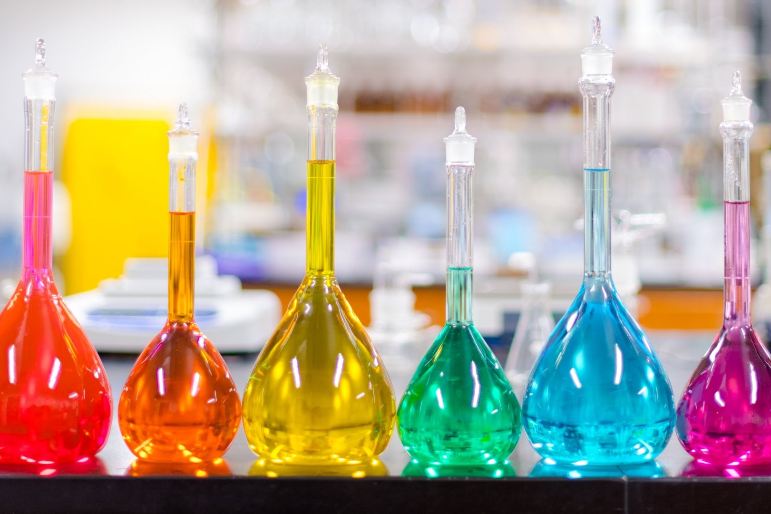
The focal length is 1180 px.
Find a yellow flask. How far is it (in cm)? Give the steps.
Location: (319, 338)
Edges: (316, 461), (323, 50)
Apparent span = sqrt((323 - 316)^2 + (461 - 50)^2) = 411 px
True span: about 28.0 cm
Distance = focal length * true span / apparent span = 1180 * 28.0 / 411 = 80.4 cm
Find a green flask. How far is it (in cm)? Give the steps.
Location: (461, 354)
Edges: (461, 108), (461, 464)
Apparent span = 464 - 108 = 356 px
True span: about 24.1 cm
Distance = focal length * true span / apparent span = 1180 * 24.1 / 356 = 79.9 cm
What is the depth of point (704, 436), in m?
0.82
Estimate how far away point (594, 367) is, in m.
0.80
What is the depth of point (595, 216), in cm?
83.5
